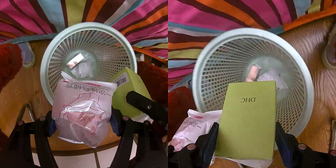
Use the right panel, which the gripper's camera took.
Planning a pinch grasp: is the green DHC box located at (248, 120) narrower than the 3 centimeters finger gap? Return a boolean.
False
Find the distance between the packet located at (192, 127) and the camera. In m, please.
0.139 meters
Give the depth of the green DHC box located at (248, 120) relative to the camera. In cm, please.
11.2 centimeters
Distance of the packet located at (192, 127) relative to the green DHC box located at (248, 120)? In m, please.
0.083 meters
